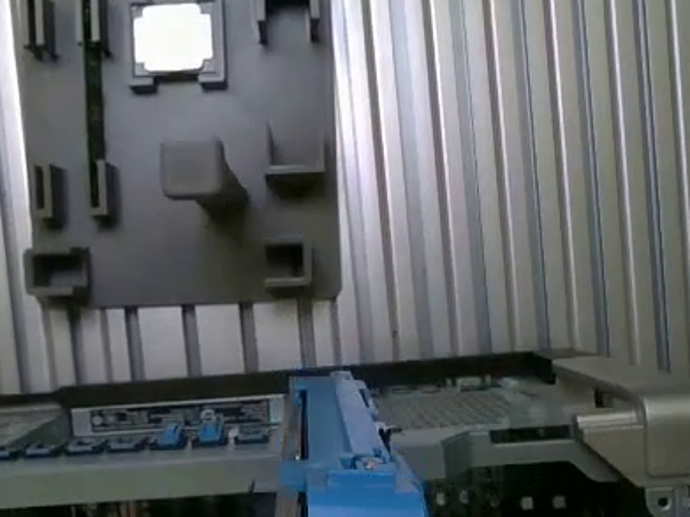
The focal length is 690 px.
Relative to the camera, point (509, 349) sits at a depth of 0.47 meters.
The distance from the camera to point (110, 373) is 0.45 meters.
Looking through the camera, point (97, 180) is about 0.44 meters away.
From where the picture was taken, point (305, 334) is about 0.46 meters away.
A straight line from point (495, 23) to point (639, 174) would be 0.14 meters long.
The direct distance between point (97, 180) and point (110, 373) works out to 0.13 meters.
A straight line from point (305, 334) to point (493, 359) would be 0.12 meters long.
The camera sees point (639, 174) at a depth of 0.48 meters.
